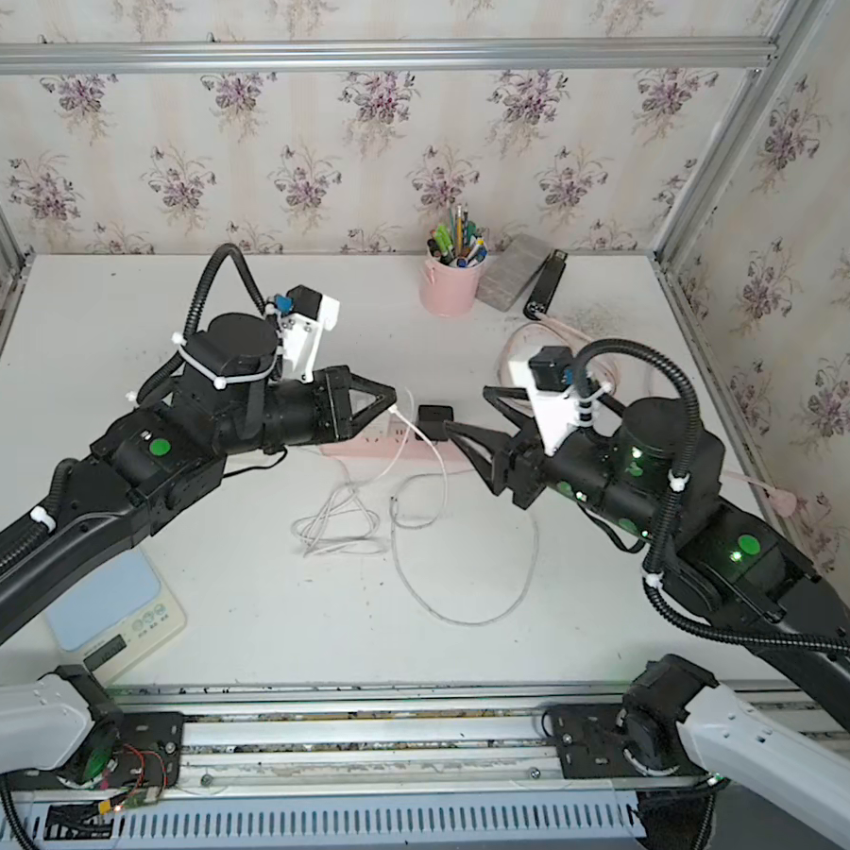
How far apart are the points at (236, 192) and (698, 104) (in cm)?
73.1
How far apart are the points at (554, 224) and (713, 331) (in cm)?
31.5
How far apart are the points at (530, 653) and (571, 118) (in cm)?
76.7
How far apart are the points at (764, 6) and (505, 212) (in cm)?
45.5
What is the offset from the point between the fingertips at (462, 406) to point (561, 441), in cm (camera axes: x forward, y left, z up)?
-8.3, -7.0, -2.0
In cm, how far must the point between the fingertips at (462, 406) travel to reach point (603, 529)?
16.7
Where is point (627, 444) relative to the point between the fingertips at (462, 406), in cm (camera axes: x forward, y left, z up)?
-16.7, -9.1, -0.8
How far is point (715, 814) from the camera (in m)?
0.71
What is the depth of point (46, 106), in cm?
103.7
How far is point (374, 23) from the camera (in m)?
0.96
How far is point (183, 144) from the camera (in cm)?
109.5
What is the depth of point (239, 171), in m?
1.14
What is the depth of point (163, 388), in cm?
55.9
